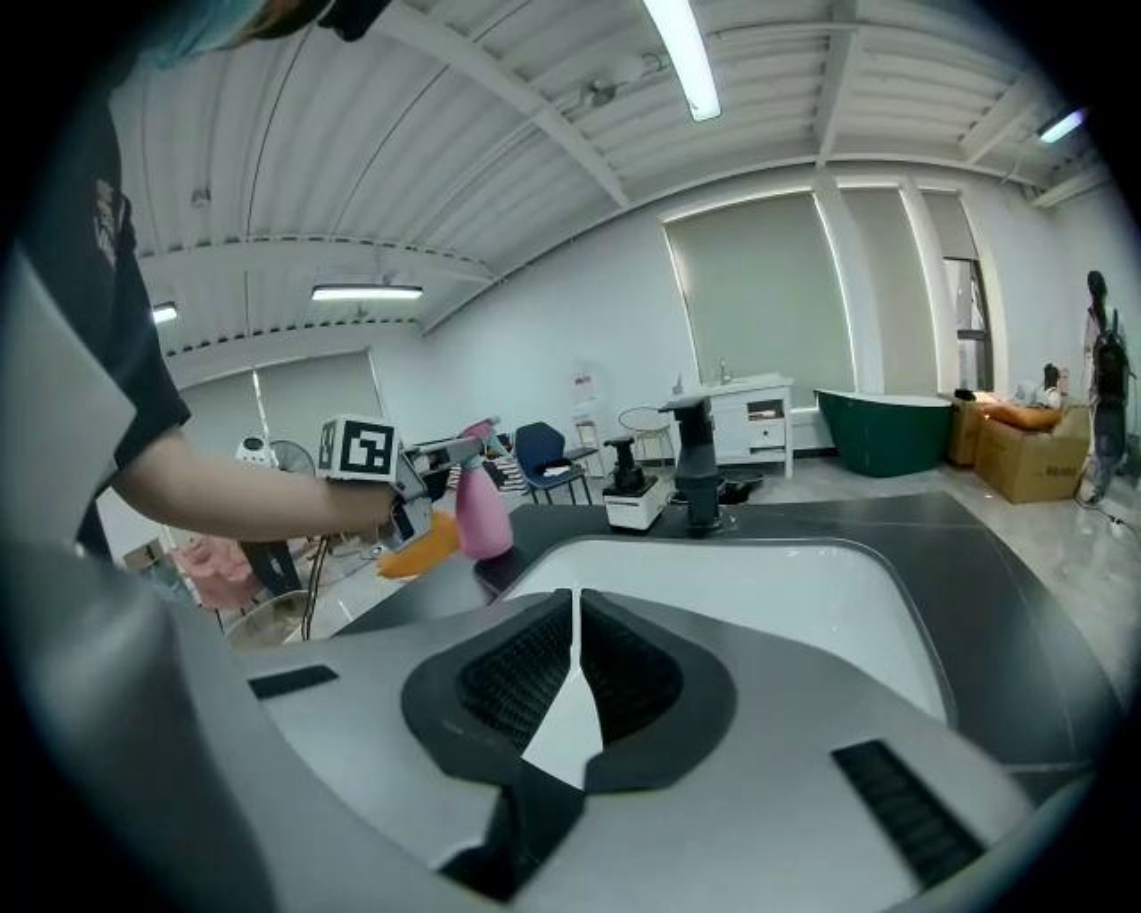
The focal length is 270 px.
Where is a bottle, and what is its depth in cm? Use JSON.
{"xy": [482, 514], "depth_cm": 39.6}
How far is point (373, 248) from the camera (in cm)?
185.3
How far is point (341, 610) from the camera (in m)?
1.454
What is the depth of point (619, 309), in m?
2.688
